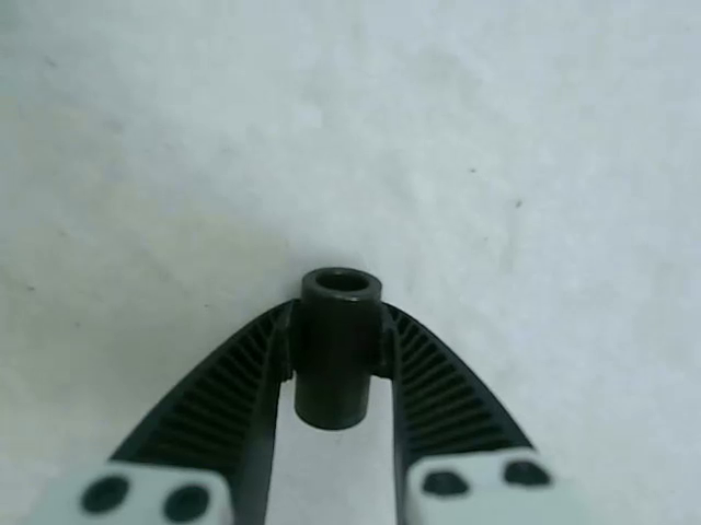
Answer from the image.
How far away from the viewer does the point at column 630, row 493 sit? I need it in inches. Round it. 6 inches.
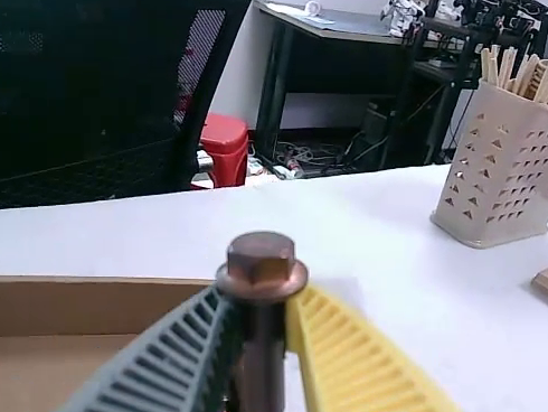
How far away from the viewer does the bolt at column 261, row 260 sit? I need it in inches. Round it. 4 inches.
